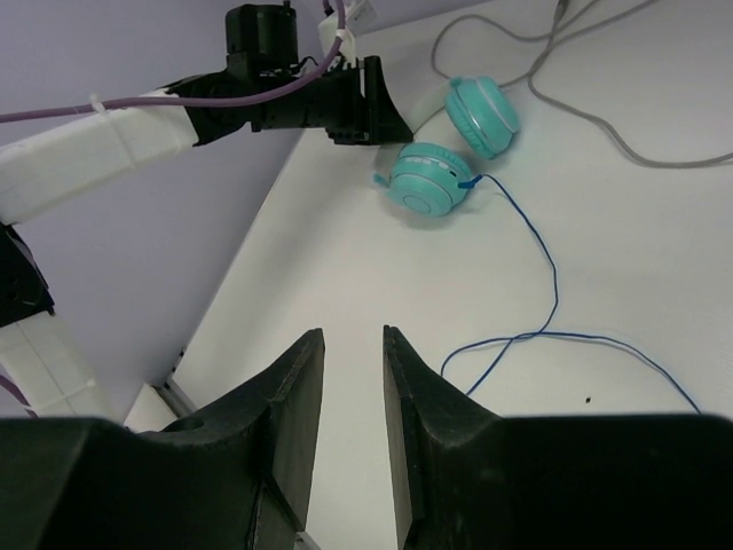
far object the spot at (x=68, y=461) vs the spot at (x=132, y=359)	spot at (x=132, y=359)
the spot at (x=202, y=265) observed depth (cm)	81.6
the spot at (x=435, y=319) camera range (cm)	45.7
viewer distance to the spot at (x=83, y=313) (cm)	71.3
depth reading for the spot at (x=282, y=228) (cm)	71.4
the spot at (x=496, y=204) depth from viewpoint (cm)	46.7
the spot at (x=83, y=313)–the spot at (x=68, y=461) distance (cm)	80.8
